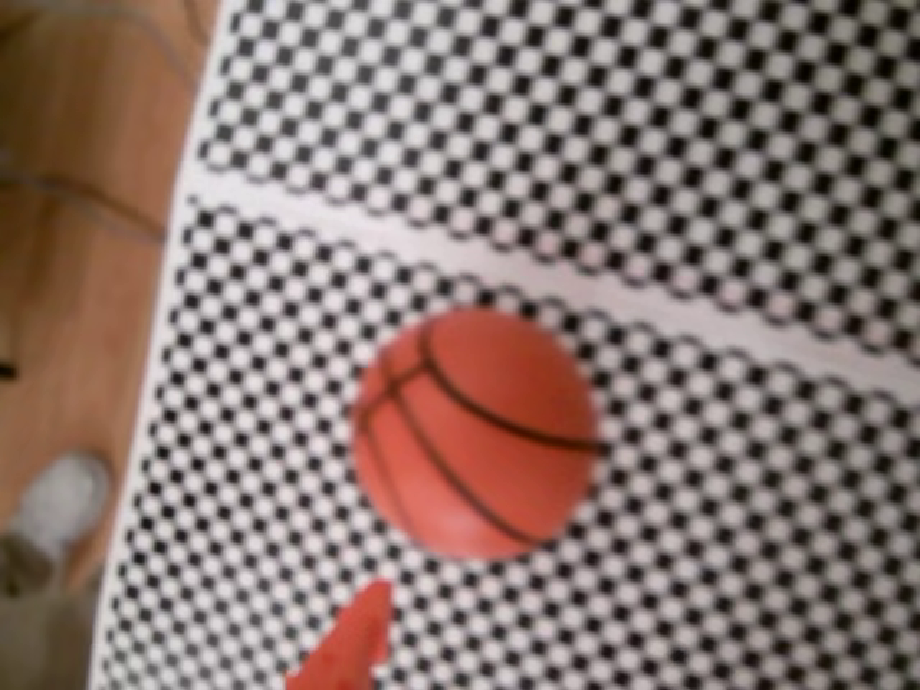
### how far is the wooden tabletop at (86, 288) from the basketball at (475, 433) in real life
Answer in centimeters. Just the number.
109.2

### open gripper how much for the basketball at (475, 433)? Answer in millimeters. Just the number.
55

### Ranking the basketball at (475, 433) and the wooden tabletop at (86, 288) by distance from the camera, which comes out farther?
wooden tabletop

